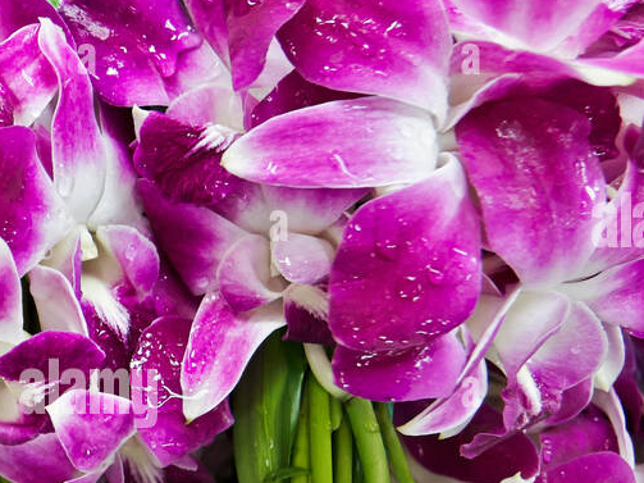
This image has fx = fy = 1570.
Operator: Estimate the distance from the camera to the magenta petal located at x=339, y=146. No need to be exact.
Robot: roughly 22 centimeters
Operator: what length is the magenta petal located at x=339, y=146
No need to be exact.
Robot: roughly 3 centimeters
